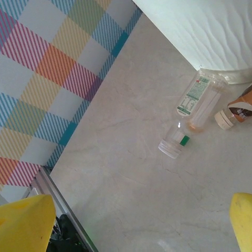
Where is the bin located at (245, 36) relative to my fingertips, in my own frame? Report lengths in cm. Roughly is fine. Tell me briefly.
Answer:
13 cm to the right, 6 cm up and 22 cm forward.
